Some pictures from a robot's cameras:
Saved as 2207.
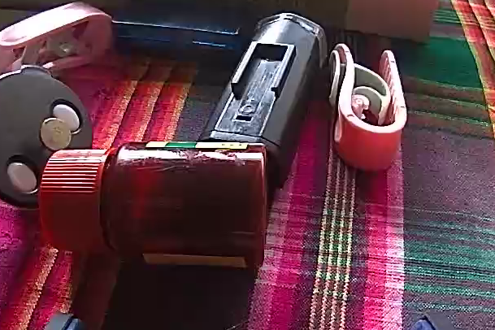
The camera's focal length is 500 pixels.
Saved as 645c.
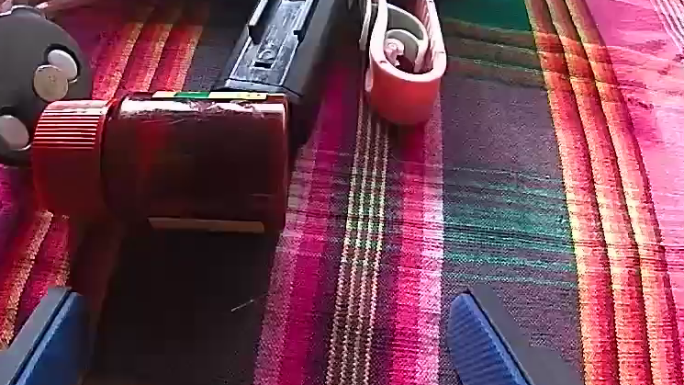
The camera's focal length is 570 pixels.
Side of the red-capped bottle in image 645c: left.
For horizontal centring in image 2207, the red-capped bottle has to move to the right.
